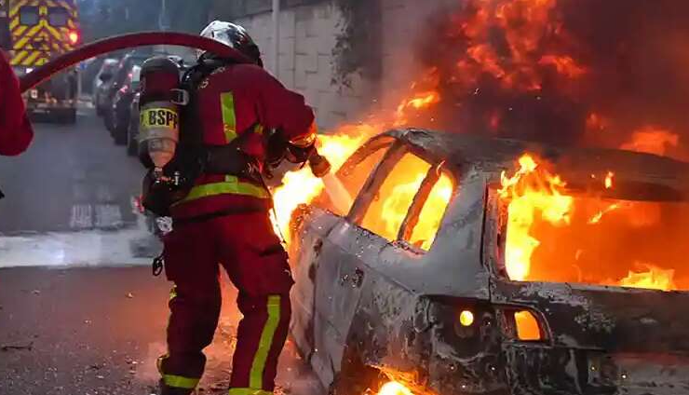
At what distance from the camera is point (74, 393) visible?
17.6 feet

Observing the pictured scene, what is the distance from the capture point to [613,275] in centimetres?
444

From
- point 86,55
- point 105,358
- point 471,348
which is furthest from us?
point 105,358

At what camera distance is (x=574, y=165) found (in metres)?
4.19

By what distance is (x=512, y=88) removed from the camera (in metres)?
8.72

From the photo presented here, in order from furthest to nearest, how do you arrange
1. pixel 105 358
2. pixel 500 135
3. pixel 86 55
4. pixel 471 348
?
pixel 500 135, pixel 105 358, pixel 86 55, pixel 471 348

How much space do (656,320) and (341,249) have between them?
1.58m

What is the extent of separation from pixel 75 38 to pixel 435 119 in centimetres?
2158

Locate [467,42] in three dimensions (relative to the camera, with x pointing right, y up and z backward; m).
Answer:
(1.16, 1.45, -9.75)

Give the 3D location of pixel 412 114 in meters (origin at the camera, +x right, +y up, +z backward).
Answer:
(0.67, 0.82, -10.30)

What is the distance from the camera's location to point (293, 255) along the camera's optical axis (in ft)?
18.8

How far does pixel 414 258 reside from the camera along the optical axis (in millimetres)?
3987

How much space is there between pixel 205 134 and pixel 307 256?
0.90m

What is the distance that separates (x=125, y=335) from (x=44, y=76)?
2.18m

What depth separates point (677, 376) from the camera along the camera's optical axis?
144 inches

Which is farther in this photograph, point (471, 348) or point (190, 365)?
point (190, 365)

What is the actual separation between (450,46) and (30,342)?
17.3 feet

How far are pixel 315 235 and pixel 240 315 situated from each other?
2.02m

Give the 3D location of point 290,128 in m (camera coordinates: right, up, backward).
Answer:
(-0.26, 0.33, -4.94)

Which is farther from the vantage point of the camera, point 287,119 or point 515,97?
point 515,97

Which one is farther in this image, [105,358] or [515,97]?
[515,97]

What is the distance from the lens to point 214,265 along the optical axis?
5.02 m

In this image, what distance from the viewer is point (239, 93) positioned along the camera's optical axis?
485 cm
